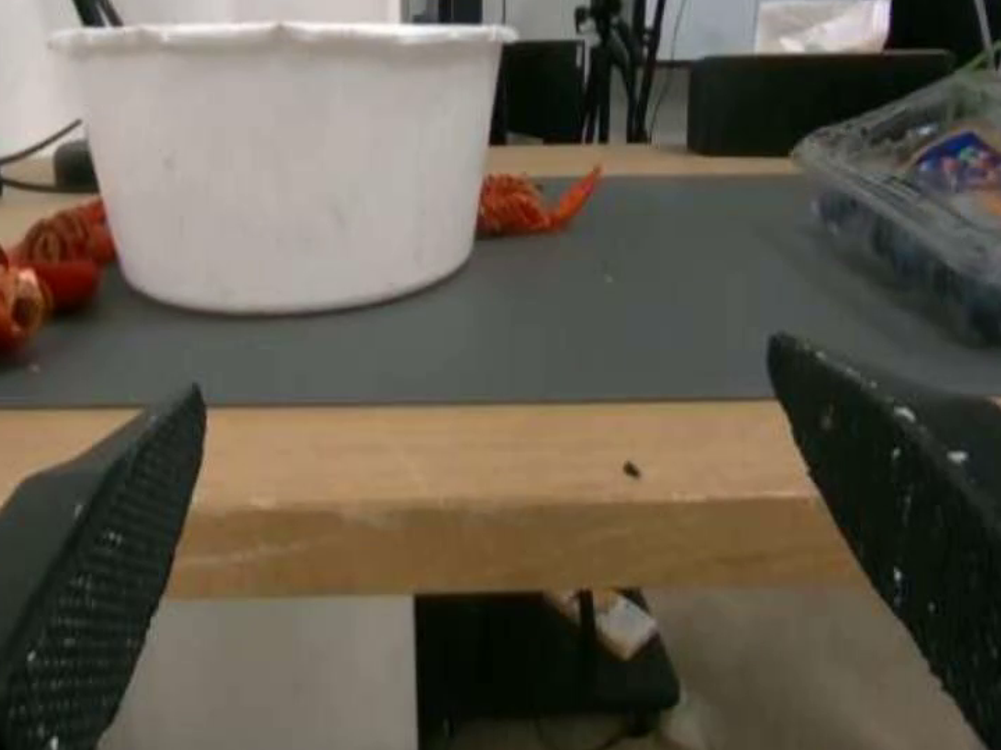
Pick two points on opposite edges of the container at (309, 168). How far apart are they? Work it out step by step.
Physical size ≈ 17.5 cm
Edges: (96, 168), (483, 168)
Size in the image = 483 - 96 = 387 px
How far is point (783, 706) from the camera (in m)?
1.197
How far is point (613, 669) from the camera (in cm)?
119.5
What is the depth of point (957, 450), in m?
0.081
